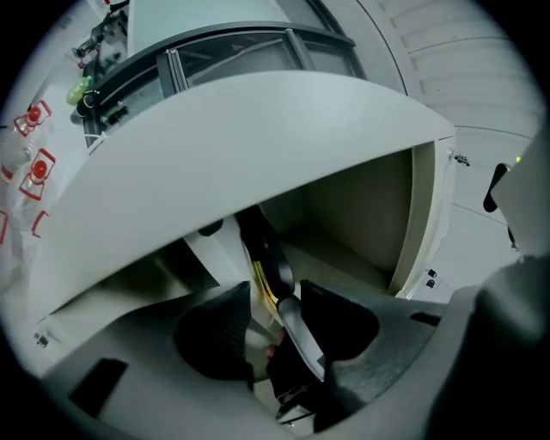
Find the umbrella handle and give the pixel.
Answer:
[271,257]

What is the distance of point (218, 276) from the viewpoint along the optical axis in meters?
0.09

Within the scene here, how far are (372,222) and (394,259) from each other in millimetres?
86

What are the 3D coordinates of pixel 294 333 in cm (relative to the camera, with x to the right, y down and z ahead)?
(1.9, 11.8, 10.8)

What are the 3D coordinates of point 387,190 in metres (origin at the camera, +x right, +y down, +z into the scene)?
(0.178, -0.046, 0.169)

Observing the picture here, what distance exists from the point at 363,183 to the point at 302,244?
10.49 inches

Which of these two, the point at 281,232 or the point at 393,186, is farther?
the point at 281,232

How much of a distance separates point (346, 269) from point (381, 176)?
0.721 ft

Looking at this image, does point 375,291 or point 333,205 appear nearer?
point 375,291

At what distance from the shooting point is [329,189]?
320 millimetres

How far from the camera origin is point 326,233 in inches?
16.61

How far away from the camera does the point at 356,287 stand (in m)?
0.23

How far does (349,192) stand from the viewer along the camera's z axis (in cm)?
25.8

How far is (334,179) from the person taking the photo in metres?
0.28

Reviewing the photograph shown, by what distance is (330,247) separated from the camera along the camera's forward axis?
0.36m

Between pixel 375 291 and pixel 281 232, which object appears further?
pixel 281 232

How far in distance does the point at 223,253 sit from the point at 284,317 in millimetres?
98

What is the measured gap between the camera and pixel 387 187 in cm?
16.8
